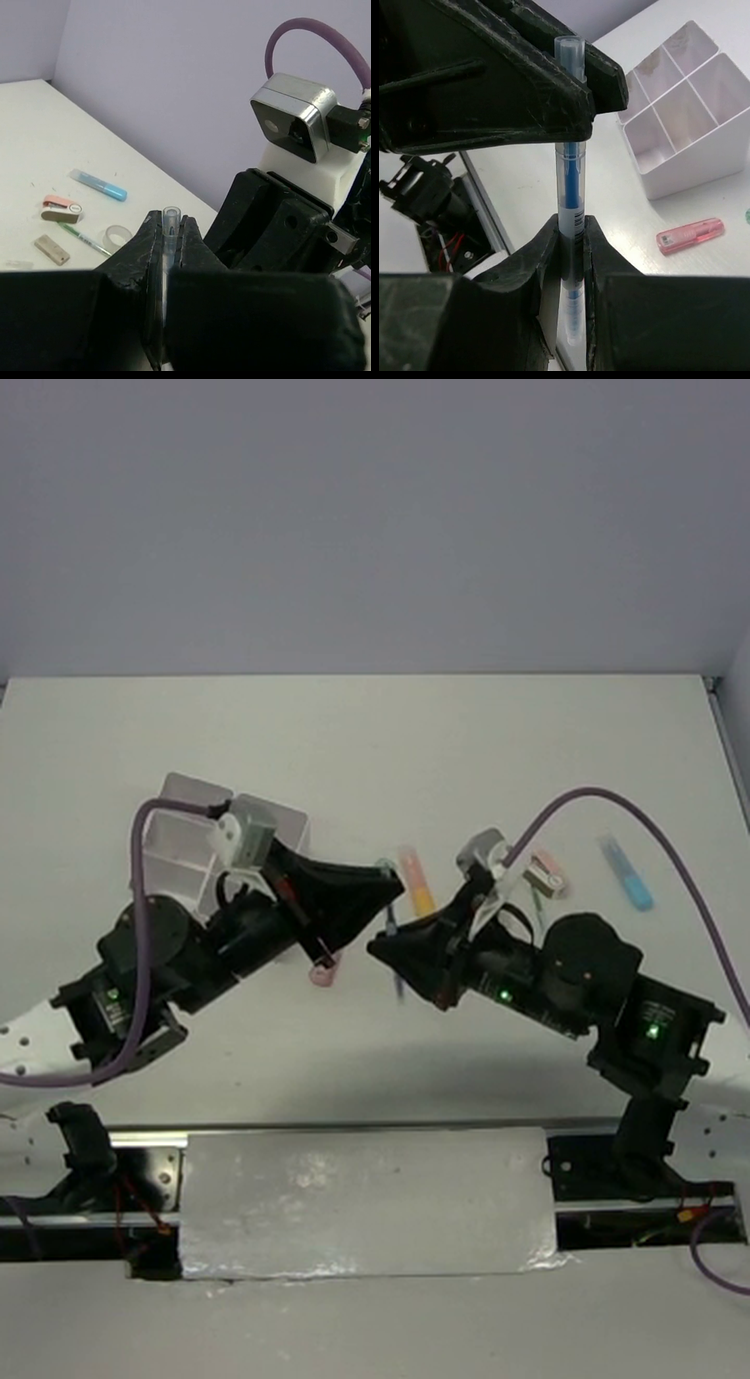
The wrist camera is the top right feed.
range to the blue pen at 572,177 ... 4.0 in
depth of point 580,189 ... 4.2 in
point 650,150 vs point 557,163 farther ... Point 650,150
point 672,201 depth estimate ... 16.4 in
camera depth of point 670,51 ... 17.6 in
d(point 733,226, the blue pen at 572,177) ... 13.5 in
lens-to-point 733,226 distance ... 14.5 in
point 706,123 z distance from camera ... 14.2 in
